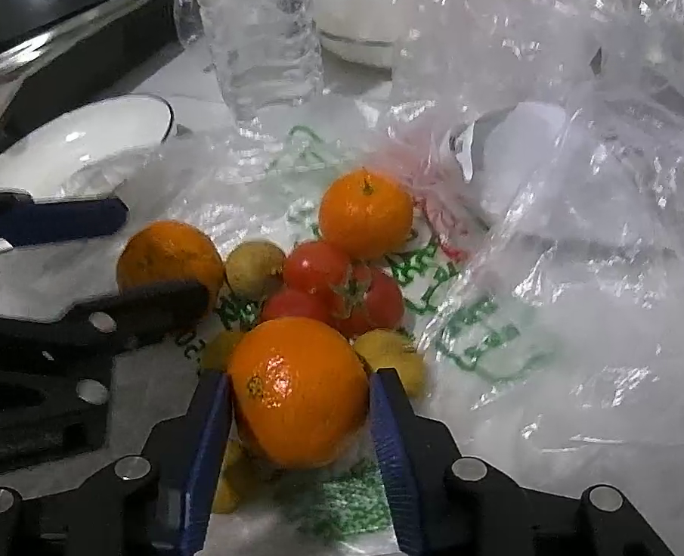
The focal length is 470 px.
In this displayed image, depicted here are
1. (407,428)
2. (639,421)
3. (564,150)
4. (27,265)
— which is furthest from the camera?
(27,265)

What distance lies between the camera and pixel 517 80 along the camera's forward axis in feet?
0.551

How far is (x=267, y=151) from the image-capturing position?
226 mm

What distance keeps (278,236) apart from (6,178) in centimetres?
24.1

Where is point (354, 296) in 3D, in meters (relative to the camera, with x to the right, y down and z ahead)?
(0.004, 0.006, 0.159)

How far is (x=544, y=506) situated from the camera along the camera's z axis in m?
0.071

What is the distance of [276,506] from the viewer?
0.444 feet

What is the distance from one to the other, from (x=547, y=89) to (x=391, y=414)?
0.144 m

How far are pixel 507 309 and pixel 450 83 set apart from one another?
10.2cm

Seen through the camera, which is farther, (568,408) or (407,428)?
(568,408)

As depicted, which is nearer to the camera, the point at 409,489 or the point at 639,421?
the point at 409,489

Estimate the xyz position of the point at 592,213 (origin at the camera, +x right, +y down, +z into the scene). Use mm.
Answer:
(94, -23, 155)

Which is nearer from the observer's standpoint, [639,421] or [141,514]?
[141,514]

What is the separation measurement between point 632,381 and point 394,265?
0.363ft

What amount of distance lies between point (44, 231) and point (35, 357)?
75 millimetres

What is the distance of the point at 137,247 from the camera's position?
0.558 ft

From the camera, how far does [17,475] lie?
140 mm

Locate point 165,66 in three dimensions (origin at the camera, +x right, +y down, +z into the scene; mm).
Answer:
(-186, -226, 435)

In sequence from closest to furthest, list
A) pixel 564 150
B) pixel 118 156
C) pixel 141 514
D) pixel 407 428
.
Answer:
pixel 141 514 < pixel 407 428 < pixel 564 150 < pixel 118 156

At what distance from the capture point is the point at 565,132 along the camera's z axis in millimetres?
162

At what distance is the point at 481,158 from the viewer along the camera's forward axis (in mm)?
166

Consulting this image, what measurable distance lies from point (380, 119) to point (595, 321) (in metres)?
0.126

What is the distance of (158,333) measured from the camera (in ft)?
0.458
